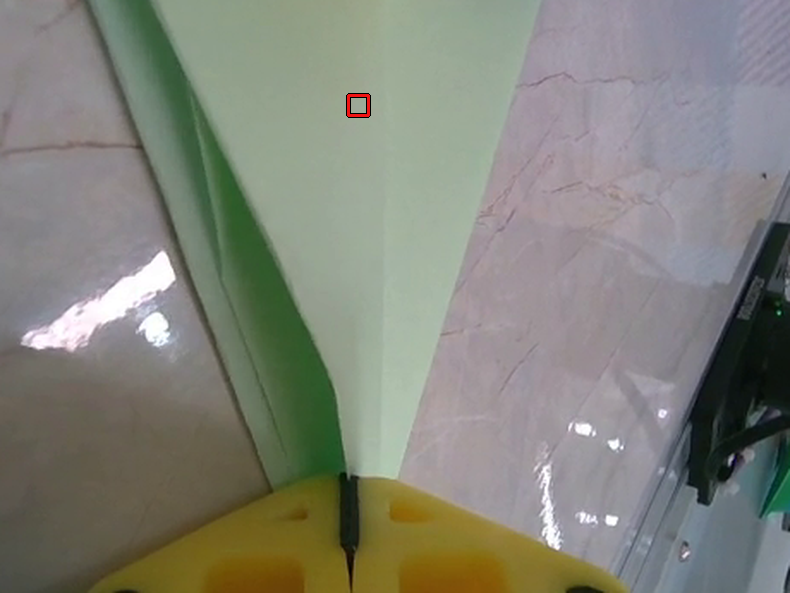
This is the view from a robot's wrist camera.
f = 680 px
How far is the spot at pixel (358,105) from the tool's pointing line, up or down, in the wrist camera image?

Approximately 5.2 centimeters up.

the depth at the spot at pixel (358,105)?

Roughly 8.7 centimeters.

